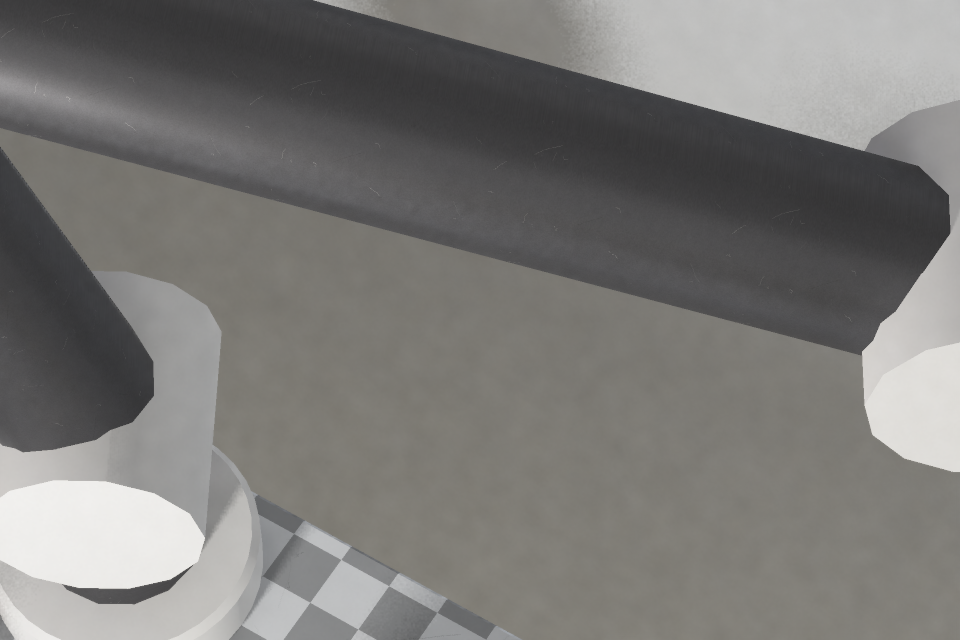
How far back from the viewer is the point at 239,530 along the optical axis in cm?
165.2

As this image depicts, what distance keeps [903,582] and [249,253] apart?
507 mm

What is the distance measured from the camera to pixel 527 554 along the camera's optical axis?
236.0cm

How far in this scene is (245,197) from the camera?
218.5 centimetres

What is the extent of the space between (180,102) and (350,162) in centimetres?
7.0

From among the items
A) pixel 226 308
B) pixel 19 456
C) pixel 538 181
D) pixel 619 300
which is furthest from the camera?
pixel 226 308

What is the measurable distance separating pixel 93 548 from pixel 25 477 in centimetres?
6.3

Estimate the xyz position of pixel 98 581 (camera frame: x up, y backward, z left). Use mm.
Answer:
(-127, -1572, 185)

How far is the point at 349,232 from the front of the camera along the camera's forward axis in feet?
7.029

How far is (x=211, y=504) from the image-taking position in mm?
1660

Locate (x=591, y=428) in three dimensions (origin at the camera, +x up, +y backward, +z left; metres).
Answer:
(-0.072, -2.162, -0.074)

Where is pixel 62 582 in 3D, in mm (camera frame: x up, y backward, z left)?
(-127, -1573, 202)

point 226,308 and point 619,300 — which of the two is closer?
point 619,300

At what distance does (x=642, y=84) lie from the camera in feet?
5.985

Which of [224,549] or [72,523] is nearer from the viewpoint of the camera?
[72,523]

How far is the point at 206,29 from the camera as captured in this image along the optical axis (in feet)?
4.101

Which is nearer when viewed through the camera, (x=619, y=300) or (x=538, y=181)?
(x=538, y=181)

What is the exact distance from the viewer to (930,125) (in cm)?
132.5

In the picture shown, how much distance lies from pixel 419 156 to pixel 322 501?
4.087ft

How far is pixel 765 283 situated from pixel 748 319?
26 mm

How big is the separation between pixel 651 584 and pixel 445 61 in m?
1.063

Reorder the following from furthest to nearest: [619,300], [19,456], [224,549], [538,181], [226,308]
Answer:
[226,308] → [619,300] → [224,549] → [19,456] → [538,181]

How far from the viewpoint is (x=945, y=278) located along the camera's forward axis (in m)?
1.283
